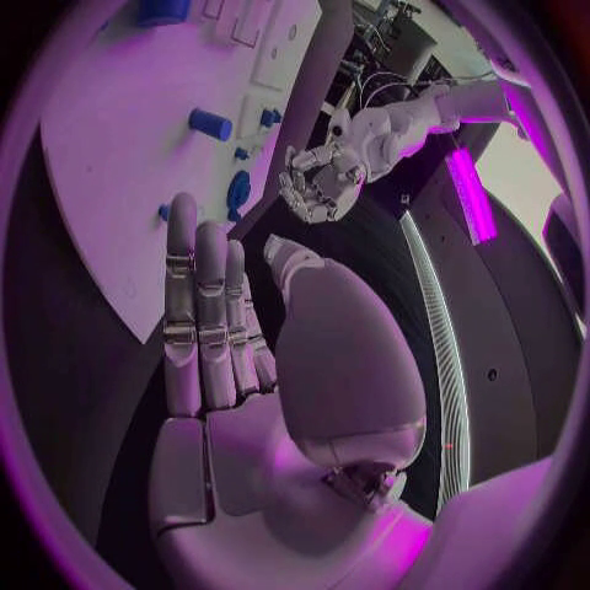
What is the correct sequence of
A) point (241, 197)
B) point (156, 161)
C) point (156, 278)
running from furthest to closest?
point (241, 197)
point (156, 278)
point (156, 161)

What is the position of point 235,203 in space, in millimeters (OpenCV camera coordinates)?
(-98, -131, 270)

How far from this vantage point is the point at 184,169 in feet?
0.413

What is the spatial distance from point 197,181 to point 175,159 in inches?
2.00

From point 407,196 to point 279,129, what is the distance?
351.9 centimetres

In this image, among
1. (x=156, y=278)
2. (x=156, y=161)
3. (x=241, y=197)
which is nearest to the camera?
(x=156, y=161)

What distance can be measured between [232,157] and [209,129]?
0.399 ft

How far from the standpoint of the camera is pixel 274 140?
1.025 feet

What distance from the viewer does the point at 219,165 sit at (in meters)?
0.183

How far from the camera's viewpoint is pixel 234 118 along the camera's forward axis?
15.7cm

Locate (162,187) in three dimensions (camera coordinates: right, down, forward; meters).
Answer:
(-0.113, -0.076, 0.109)

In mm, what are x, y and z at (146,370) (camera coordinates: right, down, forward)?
(-252, 107, 214)

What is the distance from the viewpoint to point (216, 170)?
18.4 cm

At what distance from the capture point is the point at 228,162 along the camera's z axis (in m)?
0.200

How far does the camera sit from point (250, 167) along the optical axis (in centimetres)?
27.7

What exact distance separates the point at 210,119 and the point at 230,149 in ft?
0.338

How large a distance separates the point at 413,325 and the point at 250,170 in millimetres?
1876

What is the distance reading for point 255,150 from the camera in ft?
0.841

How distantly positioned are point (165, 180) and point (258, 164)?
0.803 feet

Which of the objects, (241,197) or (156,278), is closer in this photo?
(156,278)

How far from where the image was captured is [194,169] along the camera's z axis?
0.141 metres

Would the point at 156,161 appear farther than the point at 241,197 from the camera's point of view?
No
